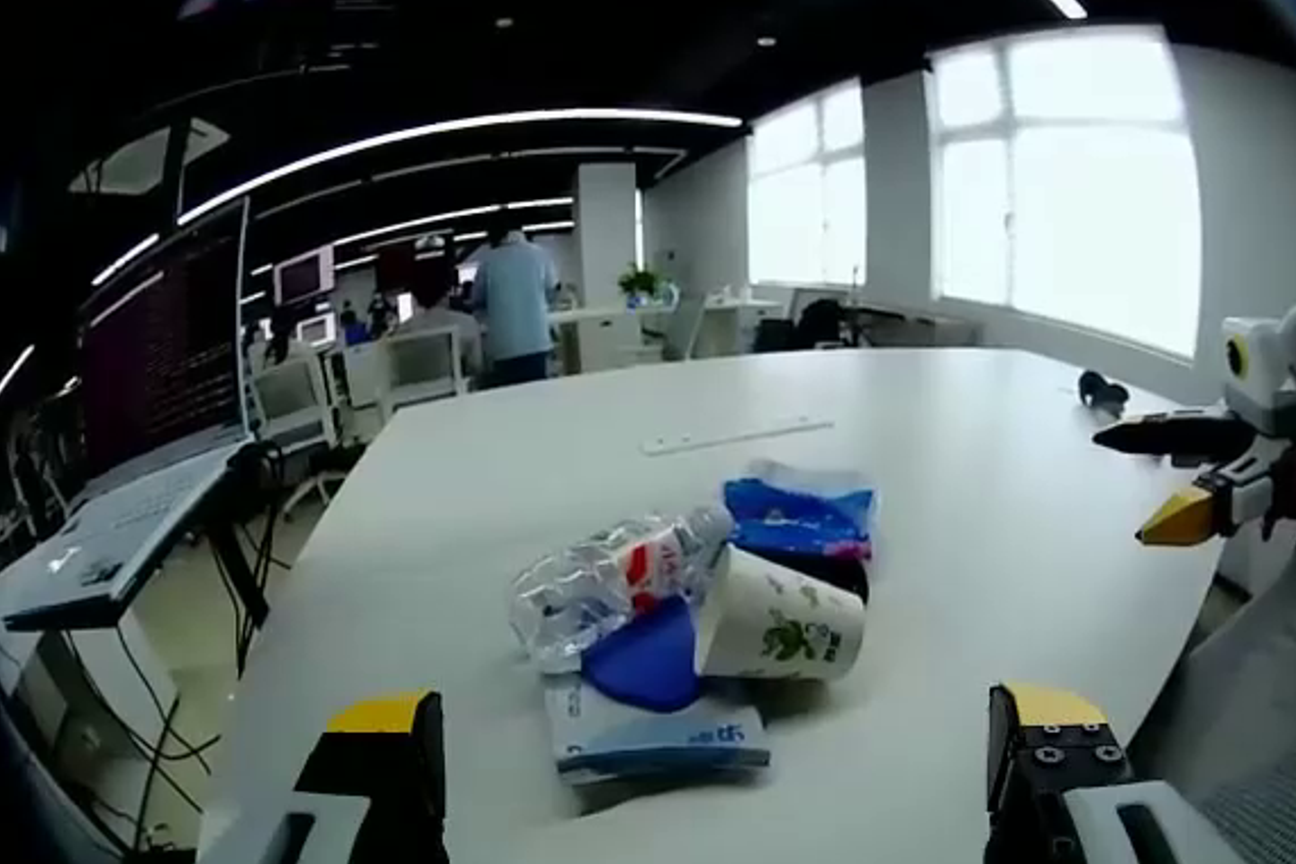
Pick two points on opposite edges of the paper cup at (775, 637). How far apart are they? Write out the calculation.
Actual span ≈ 6.1 cm
Edges: (759, 679), (800, 574)
Span in the image = √((800 − 759)² + (679 − 574)²) = 113 px
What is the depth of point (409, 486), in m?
0.553
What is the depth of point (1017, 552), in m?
0.375
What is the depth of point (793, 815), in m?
0.187
